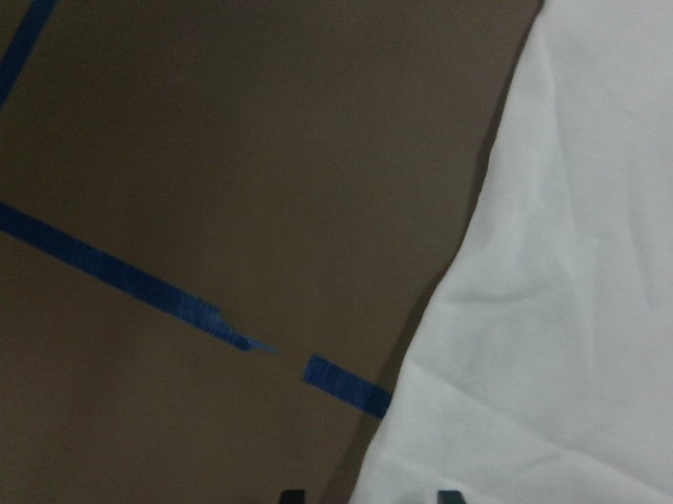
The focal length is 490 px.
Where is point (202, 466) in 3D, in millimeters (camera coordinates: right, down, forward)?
(-49, 77, 177)

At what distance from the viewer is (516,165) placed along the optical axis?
176mm

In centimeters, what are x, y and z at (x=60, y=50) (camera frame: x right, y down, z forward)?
(-11.0, -8.1, 19.4)

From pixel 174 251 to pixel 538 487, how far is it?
15.4cm

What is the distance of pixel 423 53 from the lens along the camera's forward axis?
18.2 cm

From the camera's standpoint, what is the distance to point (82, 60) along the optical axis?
193 mm

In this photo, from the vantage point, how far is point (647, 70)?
175 mm

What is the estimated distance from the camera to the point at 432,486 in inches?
6.66

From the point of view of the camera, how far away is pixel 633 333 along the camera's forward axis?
0.552ft

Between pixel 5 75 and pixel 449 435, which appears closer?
pixel 449 435

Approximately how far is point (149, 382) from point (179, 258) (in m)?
0.047

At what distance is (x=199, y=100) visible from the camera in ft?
0.615

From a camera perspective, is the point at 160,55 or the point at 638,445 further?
the point at 160,55

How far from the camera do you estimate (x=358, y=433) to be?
0.173 m

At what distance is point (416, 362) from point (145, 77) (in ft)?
0.491

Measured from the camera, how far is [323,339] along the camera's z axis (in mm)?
177

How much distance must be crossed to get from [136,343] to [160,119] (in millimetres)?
86

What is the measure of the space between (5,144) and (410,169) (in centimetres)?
15.9

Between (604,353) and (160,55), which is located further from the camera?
(160,55)

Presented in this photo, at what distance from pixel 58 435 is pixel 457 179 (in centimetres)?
17.6

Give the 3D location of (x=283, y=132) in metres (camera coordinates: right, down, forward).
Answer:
(-0.020, -0.046, 0.184)
